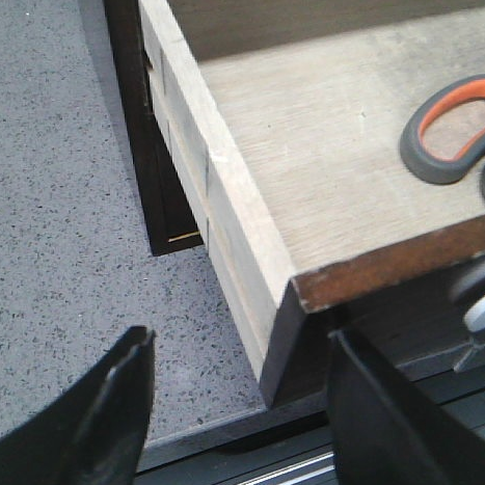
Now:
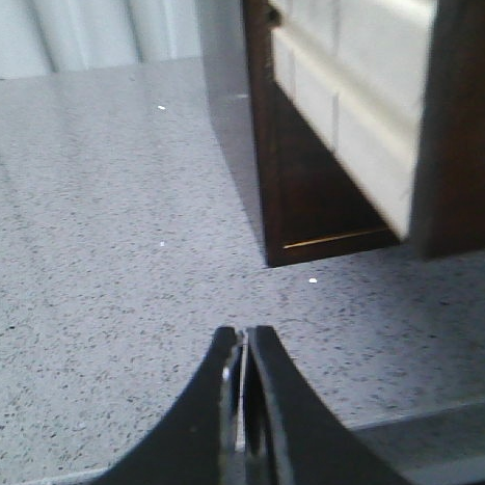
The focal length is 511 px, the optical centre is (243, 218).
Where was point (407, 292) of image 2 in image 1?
hidden
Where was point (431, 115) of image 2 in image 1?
[274, 351]
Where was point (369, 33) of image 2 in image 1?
[231, 231]
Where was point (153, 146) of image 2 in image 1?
[22, 79]
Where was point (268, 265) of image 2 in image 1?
[153, 253]
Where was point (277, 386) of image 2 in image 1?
on the gripper
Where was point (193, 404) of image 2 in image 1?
on the gripper
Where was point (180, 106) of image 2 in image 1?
[49, 12]
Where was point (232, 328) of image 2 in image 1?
on the gripper
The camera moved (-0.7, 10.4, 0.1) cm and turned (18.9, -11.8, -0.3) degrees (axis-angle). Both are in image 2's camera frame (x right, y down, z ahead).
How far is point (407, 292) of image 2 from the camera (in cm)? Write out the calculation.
Same point in image 1: hidden, so can't triangulate
Estimated depth ≈ 28.6 cm
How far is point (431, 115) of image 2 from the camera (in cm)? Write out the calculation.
Same point in image 1: (274, 351)
Lens distortion: small
With the camera's turn undone = (274, 351) rotated by (-18.9, 11.8, 0.3) degrees = (397, 567)
Disparity in y = 567 − 115 = 452 px
Pixels from centre = 567 − 218 = 349 px
Depth = (focal length × move down − pixels from centre × move ahead) / disparity = (511 × 10.4 − 349 × 0.1) / 452 = (5314.4 − 34.9) / 452 = 5279.5 / 452 = 11.7 cm
